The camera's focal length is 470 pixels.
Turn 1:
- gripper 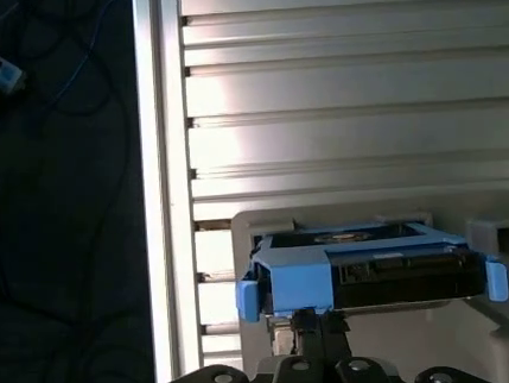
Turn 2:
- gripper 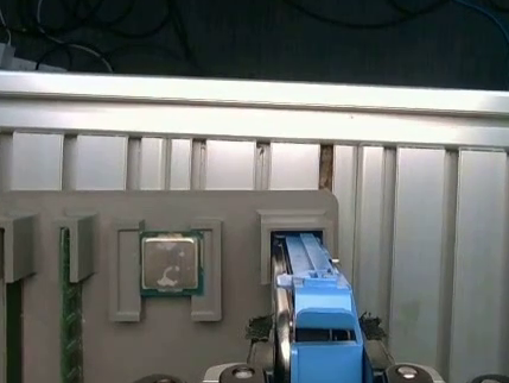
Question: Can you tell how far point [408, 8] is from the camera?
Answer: 107.1 centimetres

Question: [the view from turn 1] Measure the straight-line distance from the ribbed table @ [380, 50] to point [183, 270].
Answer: 22.7 centimetres

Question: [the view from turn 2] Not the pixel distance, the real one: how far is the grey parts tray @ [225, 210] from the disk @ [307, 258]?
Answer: 10.5 centimetres

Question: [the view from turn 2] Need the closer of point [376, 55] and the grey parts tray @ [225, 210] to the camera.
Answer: The grey parts tray @ [225, 210]

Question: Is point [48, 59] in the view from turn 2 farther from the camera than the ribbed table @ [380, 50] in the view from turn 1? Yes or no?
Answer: Yes

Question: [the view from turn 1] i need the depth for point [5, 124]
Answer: 120.4 centimetres

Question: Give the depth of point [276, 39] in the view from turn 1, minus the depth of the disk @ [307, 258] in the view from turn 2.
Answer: 16.7 centimetres

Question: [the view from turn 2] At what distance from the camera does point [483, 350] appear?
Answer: 29.5 centimetres

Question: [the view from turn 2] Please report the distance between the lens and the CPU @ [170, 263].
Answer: 27.7 centimetres

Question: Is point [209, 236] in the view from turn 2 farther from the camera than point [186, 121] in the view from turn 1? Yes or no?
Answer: No

